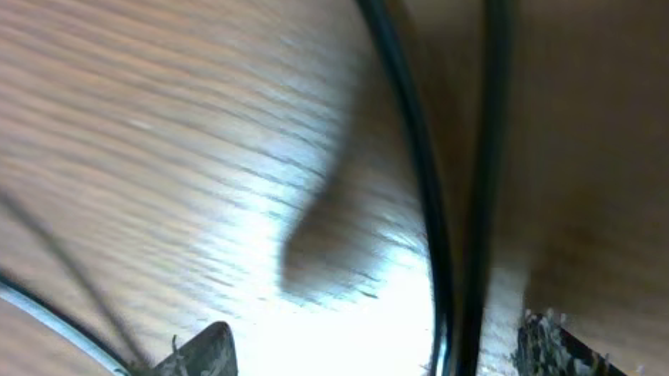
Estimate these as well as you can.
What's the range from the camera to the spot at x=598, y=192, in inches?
3.4

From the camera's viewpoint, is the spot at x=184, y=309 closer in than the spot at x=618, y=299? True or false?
false

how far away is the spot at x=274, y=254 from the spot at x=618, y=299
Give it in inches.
3.0

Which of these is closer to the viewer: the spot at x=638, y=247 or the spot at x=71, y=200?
spot at x=638, y=247

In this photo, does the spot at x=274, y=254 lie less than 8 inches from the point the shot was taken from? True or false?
true

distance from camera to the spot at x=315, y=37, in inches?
3.7

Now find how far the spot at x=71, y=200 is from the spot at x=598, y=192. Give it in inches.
4.9

